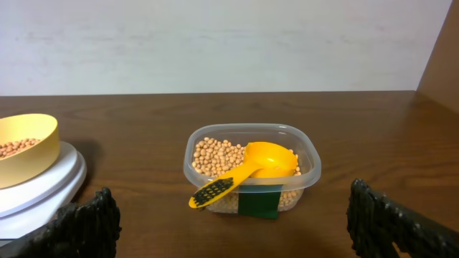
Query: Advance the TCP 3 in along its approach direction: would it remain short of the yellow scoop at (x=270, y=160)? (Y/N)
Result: Y
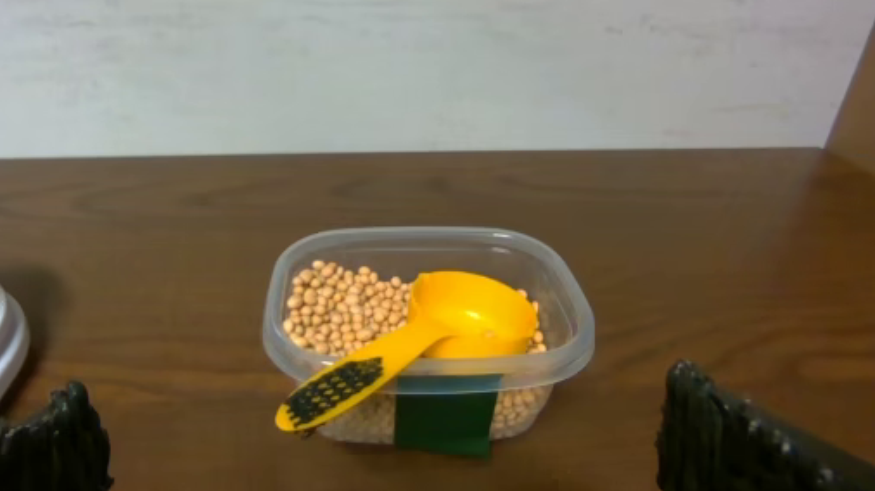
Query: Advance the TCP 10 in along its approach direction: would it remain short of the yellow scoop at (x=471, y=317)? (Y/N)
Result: N
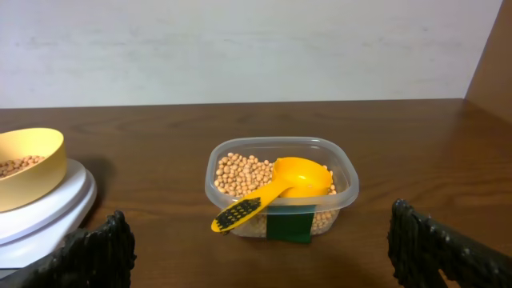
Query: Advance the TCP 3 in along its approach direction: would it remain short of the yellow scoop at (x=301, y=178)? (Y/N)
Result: Y
